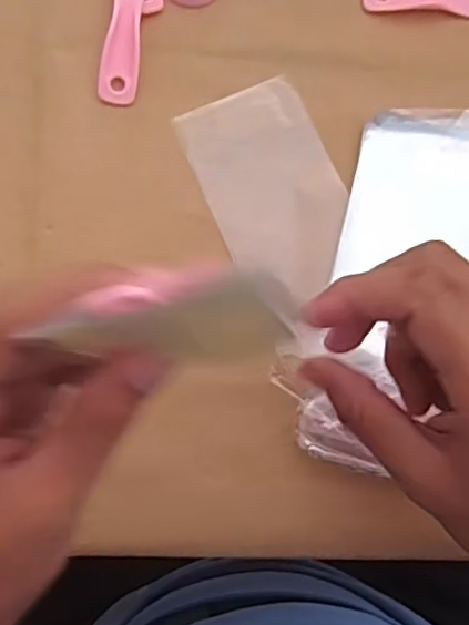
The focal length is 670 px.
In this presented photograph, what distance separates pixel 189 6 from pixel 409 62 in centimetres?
12.5

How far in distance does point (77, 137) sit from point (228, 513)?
21.2cm

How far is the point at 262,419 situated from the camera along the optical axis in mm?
338

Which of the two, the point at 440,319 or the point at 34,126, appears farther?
the point at 34,126

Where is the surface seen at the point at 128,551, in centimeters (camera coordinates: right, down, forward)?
(-5.3, 11.8, 32.5)

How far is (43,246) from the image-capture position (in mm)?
345

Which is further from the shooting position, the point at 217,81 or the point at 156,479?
the point at 217,81

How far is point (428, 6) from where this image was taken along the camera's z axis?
0.378 m

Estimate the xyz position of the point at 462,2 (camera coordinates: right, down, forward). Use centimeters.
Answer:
(12.6, -17.1, 38.1)

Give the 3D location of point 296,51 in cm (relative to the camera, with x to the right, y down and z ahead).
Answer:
(3.4, -14.4, 37.6)

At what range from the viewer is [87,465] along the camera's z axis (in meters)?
0.207

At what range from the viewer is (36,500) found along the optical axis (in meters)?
0.202

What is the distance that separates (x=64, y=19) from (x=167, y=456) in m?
0.238

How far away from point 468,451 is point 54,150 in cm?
25.2

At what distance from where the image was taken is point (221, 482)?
33.6cm

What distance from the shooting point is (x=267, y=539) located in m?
0.339

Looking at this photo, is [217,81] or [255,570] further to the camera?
[255,570]

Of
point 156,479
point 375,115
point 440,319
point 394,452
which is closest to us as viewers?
point 440,319

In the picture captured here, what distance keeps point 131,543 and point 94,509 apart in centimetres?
2.6

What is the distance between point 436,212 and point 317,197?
0.212 ft

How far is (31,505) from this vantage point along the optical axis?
0.201 metres

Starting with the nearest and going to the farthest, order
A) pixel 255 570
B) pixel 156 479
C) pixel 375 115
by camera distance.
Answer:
pixel 156 479 → pixel 375 115 → pixel 255 570

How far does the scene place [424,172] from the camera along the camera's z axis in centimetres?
36.3
